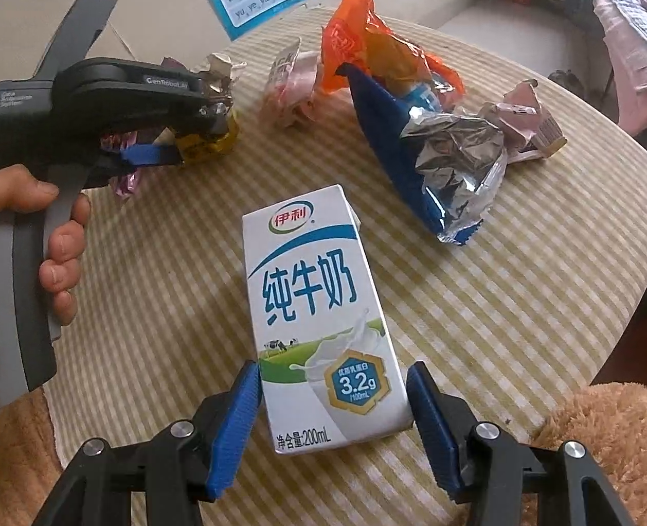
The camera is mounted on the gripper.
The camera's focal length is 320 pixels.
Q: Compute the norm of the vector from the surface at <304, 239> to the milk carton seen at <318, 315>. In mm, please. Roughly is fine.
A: 35
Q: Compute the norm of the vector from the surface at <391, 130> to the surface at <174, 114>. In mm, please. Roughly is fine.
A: 131
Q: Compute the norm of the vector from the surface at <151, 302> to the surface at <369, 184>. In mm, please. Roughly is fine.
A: 163
